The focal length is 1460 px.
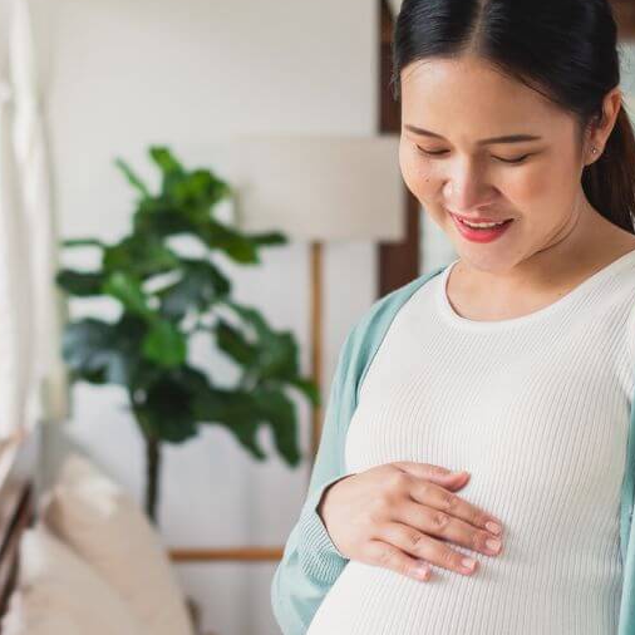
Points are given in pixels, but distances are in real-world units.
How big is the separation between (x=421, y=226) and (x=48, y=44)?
147cm

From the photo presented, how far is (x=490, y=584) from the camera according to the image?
1165 mm

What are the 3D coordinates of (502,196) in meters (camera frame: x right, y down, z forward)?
(0.15, -0.10, 1.17)

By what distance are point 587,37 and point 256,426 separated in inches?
120

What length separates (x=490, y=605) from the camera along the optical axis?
116 centimetres

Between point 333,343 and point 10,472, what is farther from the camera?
point 333,343

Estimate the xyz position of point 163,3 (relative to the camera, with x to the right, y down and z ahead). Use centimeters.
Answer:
(-50, -102, 479)

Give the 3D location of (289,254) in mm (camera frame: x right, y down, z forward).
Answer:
(-93, -208, 4815)

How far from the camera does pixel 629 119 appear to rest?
1.31m

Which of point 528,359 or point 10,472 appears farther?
point 10,472

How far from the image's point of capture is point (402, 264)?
4.95m

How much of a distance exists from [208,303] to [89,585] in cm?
145

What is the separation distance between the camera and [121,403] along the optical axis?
15.6 feet

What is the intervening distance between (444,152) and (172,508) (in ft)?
12.3

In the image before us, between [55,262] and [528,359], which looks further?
[55,262]

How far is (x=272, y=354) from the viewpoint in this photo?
426 cm

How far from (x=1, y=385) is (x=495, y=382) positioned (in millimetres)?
2404

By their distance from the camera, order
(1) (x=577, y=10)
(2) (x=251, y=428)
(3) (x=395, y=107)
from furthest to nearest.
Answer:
1. (3) (x=395, y=107)
2. (2) (x=251, y=428)
3. (1) (x=577, y=10)

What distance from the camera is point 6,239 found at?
335cm

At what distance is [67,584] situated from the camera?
2.66m

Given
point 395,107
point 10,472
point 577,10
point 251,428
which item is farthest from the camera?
point 395,107

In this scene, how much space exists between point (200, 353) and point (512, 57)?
12.1 ft

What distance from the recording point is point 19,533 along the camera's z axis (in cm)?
336
